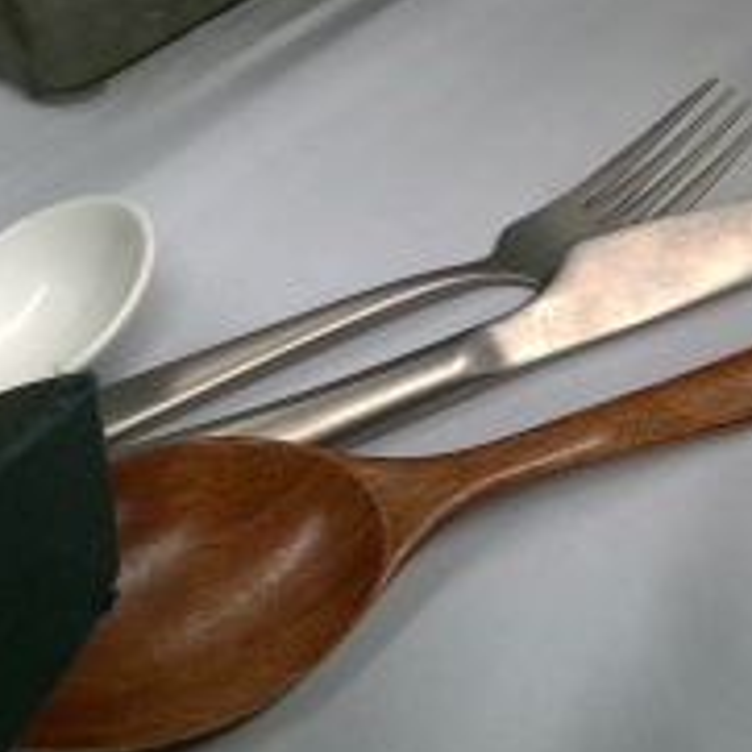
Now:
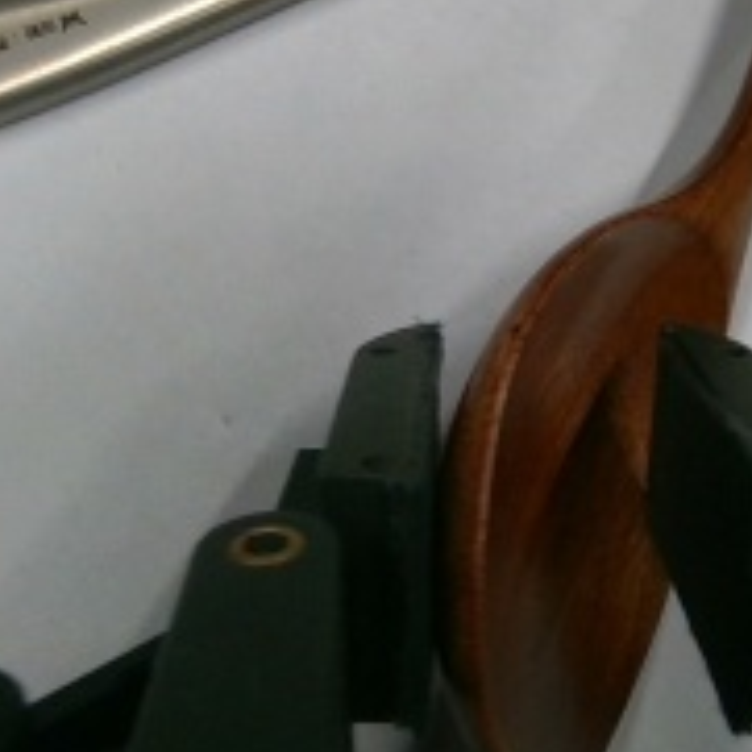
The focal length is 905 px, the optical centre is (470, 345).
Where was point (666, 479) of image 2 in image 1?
out of view
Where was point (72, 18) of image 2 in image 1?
hidden
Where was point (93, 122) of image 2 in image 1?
hidden
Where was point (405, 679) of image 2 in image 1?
on the gripper
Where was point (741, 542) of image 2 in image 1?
on the gripper
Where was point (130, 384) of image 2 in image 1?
out of view
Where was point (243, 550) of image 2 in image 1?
on the gripper
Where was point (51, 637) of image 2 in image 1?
out of view
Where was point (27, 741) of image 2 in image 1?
on the gripper
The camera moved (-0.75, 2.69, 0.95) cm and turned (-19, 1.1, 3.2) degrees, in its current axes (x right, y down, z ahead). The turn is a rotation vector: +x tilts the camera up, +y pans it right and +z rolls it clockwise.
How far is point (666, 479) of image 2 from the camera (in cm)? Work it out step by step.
In image 1: out of view, so can't triangulate
Depth ≈ 9.0 cm
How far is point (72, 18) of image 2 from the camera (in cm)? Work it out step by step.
In image 1: hidden, so can't triangulate
Depth ≈ 12.9 cm
